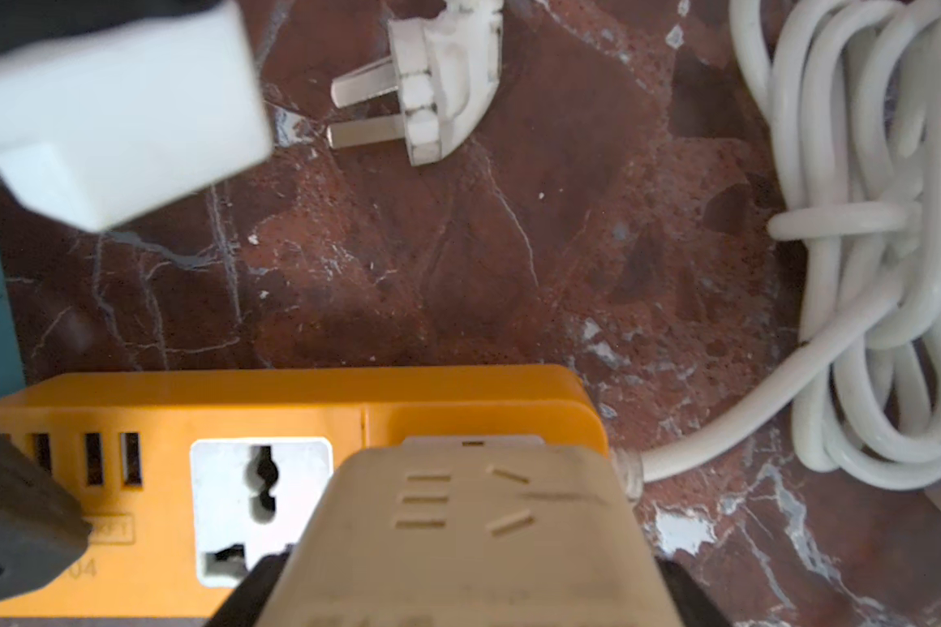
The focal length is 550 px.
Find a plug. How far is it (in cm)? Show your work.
Position in the image: (436, 70)
Endpoints: (395, 20), (491, 101)
Apparent span = sqrt((491 - 395)^2 + (101 - 20)^2) = 126 px
Actual span ≈ 3.0 cm
Distance from the camera = focal length * actual span / apparent span = 550 * 3.0 / 126 = 13.1 cm
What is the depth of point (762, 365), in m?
0.180
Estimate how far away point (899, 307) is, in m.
0.140
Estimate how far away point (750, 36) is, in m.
0.152
